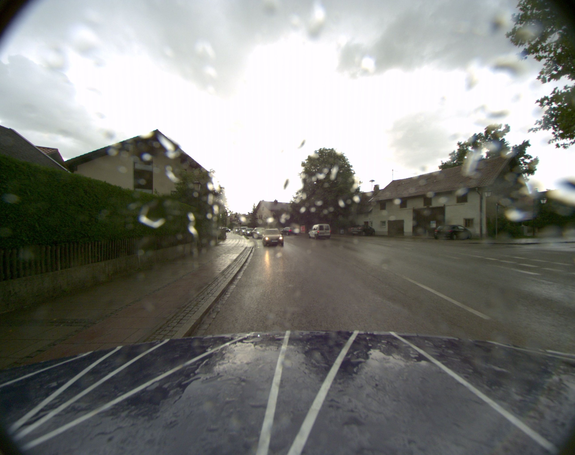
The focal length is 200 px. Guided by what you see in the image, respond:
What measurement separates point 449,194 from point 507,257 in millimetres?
16662

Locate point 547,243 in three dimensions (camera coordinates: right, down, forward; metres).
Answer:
(19.25, 1.04, 15.03)

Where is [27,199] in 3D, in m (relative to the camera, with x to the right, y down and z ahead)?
(-4.73, -0.55, 3.66)

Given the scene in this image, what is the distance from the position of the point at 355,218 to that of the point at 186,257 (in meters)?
30.1

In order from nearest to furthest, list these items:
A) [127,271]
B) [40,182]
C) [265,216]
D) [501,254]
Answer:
[40,182] → [127,271] → [501,254] → [265,216]

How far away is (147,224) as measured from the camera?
7.26 metres

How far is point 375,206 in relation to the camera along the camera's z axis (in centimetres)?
3156

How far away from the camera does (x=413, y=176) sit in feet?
103

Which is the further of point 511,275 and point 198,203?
point 198,203

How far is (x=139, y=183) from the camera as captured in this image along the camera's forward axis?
76.5ft

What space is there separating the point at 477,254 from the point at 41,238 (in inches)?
619

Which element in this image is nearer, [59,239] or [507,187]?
[59,239]

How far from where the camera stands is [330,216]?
3124cm

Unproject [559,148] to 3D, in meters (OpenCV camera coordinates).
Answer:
(11.54, -3.45, 8.60)

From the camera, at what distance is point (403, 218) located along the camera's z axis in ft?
90.6

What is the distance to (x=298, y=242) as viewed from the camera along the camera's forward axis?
20868mm

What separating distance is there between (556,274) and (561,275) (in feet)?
0.85

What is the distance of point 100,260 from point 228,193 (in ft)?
39.8

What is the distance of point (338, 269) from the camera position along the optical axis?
25.7ft

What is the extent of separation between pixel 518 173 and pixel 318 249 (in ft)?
89.8

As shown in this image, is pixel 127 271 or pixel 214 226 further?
pixel 214 226

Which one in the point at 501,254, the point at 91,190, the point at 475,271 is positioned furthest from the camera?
the point at 501,254

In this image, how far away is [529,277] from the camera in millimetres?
6016
